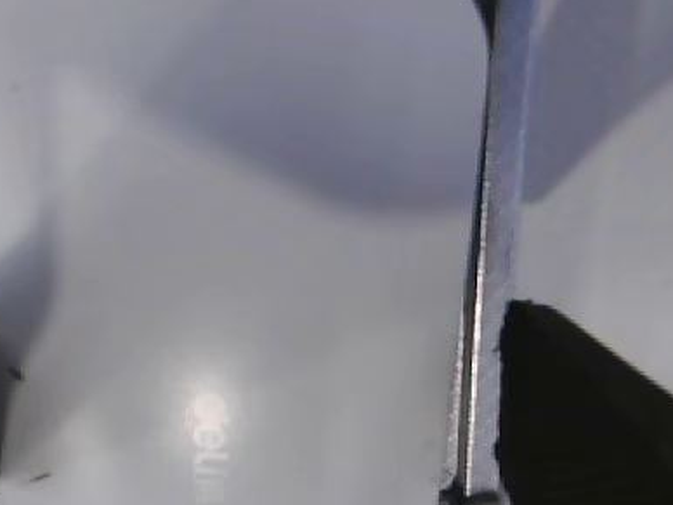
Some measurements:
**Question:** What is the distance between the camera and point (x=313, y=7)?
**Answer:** 9.0 cm

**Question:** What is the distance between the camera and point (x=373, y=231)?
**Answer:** 10.2 cm

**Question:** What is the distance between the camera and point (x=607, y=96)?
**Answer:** 13.7 cm

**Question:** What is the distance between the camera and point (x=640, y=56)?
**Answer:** 13.4 cm

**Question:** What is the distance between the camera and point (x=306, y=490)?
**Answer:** 12.1 cm

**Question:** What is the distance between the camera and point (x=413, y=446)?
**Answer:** 11.9 cm

